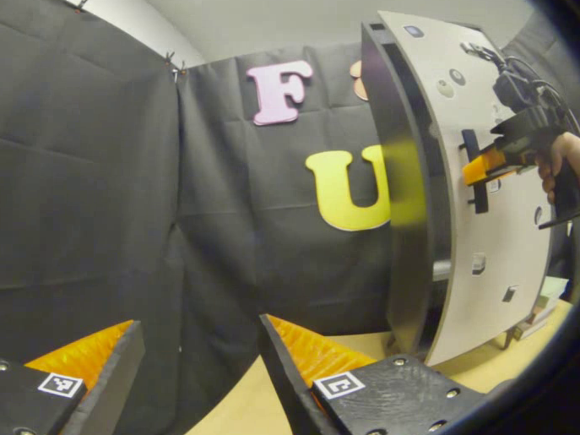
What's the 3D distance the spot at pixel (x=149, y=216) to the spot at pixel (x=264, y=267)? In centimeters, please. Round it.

It's about 48 centimeters.

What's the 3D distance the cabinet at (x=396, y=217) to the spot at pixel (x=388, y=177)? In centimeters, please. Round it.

It's about 13 centimeters.

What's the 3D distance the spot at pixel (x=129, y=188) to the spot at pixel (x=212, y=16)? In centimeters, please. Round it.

It's about 212 centimeters.

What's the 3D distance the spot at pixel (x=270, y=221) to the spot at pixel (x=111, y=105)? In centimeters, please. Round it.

It's about 77 centimeters.

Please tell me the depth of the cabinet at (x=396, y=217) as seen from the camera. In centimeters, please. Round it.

Somewhere near 71 centimeters.

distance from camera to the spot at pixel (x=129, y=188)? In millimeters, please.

812 millimeters, roughly.

